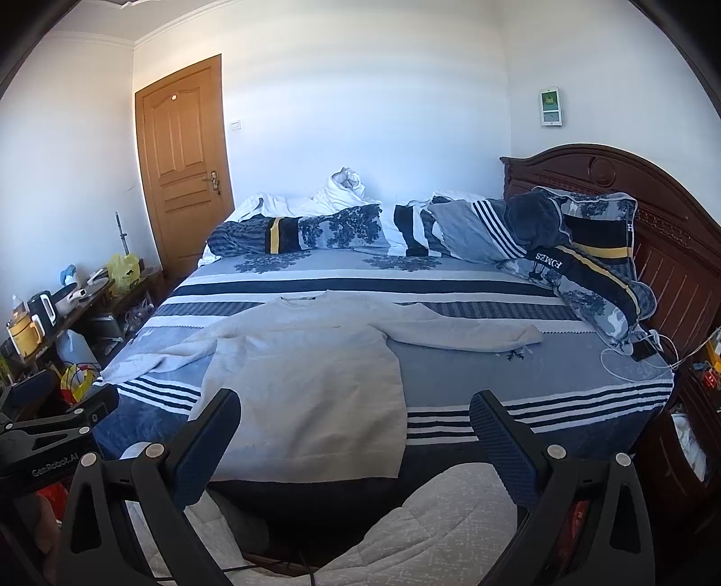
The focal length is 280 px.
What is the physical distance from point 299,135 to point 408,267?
159.0cm

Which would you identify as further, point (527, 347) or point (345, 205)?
point (345, 205)

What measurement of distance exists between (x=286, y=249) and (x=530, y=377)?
1164 millimetres

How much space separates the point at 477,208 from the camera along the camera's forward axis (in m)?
0.972

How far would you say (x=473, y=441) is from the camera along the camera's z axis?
0.442m

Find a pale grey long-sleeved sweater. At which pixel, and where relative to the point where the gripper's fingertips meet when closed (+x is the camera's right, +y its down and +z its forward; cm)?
[307, 383], offset (-10.5, 11.6, 44.2)

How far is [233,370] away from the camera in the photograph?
619mm

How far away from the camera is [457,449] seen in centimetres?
43.4

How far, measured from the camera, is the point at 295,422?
0.486 metres

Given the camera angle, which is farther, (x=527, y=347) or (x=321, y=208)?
(x=321, y=208)

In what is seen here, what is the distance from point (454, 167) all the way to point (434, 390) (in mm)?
2053

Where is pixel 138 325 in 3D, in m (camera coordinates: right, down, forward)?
(-1.562, 0.101, 1.536)

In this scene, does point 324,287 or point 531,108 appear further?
point 531,108

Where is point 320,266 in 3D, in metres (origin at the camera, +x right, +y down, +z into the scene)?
(-0.148, -0.189, 1.142)

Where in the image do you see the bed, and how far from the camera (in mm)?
(518, 387), 531 mm

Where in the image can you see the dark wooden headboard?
(665, 239)

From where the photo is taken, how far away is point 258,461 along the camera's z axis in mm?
427

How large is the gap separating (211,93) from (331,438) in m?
2.658

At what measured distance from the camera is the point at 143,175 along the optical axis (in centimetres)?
188.0

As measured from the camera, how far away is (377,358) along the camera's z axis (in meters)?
0.630
